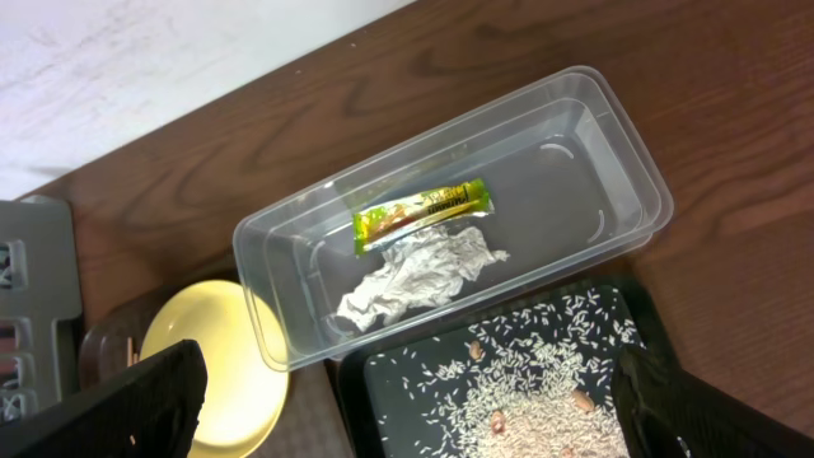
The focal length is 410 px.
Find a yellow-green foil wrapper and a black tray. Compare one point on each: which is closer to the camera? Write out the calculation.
Yellow-green foil wrapper: at (402, 215), depth: about 39.3 cm
Black tray: at (623, 291), depth: about 35.4 cm
Comparison: 35.4 < 39.3
Closer to the camera: black tray
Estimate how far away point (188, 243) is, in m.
0.489
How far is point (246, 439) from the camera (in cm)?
42.4
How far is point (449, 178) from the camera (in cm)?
40.5
